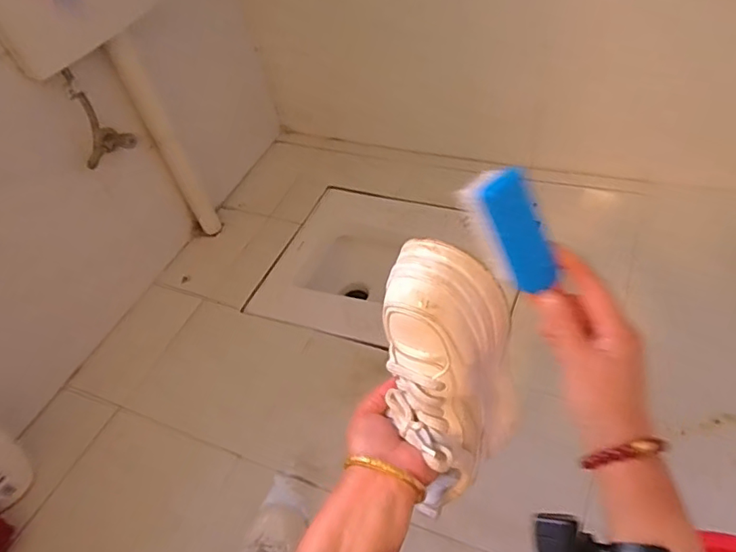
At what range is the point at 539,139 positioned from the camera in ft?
5.063

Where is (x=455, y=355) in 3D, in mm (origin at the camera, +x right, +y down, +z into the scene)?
(67, 60, 404)

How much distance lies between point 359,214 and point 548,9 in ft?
2.327

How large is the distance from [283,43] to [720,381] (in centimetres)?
144.2

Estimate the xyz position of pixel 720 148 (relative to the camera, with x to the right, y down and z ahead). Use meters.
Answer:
(0.872, -0.313, 1.291)

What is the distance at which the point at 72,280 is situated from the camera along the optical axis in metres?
1.332

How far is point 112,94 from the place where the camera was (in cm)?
112.7

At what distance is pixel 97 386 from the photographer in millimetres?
1180

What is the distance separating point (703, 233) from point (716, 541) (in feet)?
3.361

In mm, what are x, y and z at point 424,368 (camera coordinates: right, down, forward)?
(44, 71, 412)

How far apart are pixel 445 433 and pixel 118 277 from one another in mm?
1185

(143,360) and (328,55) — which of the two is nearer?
(143,360)

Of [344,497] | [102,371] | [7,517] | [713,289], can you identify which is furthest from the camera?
[713,289]

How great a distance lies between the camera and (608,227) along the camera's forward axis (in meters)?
1.537

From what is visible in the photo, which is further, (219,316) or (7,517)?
(219,316)

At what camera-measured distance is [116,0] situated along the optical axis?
1.062 meters

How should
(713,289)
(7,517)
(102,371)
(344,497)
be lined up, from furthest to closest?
(713,289)
(102,371)
(7,517)
(344,497)

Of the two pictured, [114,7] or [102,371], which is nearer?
[114,7]

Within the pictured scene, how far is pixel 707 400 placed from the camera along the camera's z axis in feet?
4.484

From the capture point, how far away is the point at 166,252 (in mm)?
1427

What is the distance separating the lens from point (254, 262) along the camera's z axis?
136.5cm

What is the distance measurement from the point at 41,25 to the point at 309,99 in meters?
0.697

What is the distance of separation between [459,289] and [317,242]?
1039 mm
